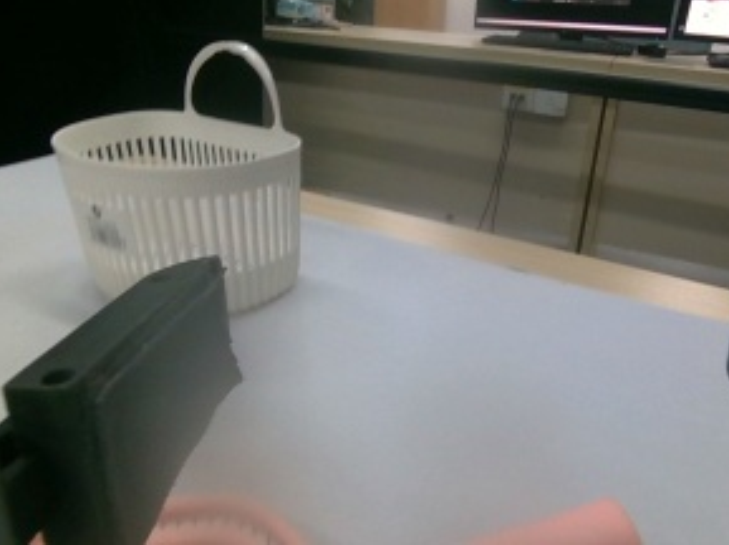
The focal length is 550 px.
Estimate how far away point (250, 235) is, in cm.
33.2
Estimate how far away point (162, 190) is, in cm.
29.8
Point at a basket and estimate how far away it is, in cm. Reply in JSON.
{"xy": [182, 177], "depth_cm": 29.6}
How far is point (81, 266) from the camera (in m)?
0.398
